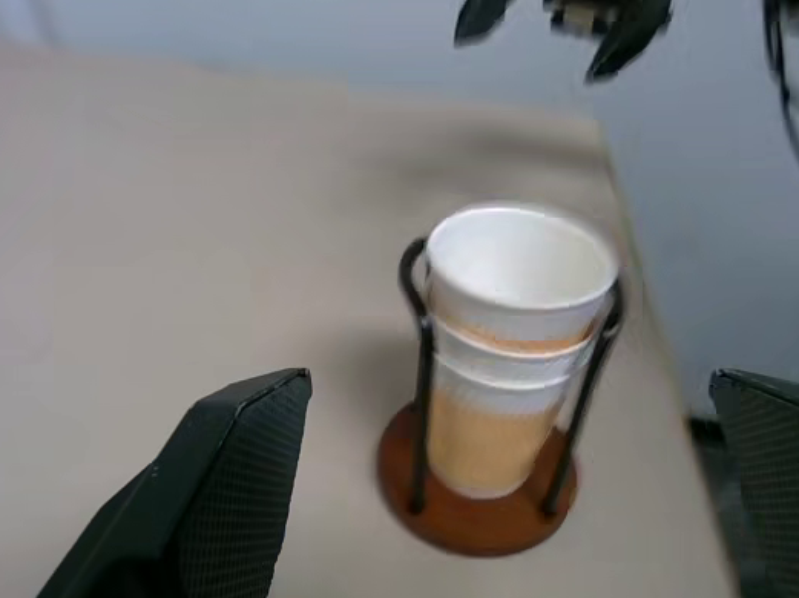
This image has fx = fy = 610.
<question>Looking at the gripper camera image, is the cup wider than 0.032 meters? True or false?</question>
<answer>true</answer>
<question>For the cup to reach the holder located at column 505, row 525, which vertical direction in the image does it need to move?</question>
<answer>down</answer>
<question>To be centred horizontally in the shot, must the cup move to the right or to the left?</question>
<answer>left</answer>
